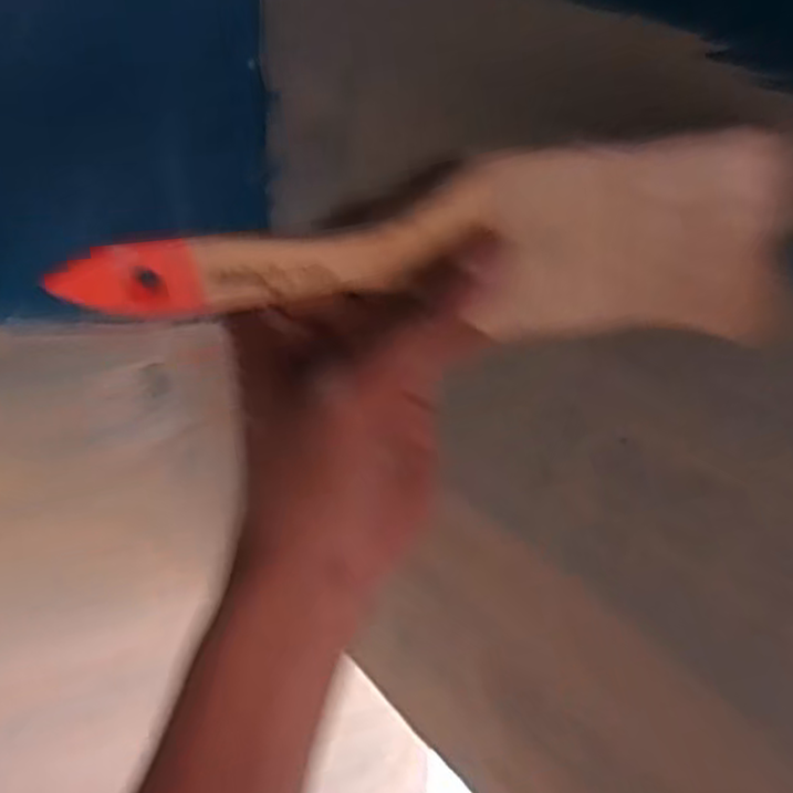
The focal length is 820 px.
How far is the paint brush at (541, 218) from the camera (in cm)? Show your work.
Opposite edges: (43, 283), (775, 278)
Actual size parallel to the image plane: about 21.6 cm
Size in pixels = sqrt((775 - 43)^2 + (283 - 278)^2) = 732 px
Distance = focal length * actual size / size in pixels = 820 * 21.6 / 732 = 24.2 cm
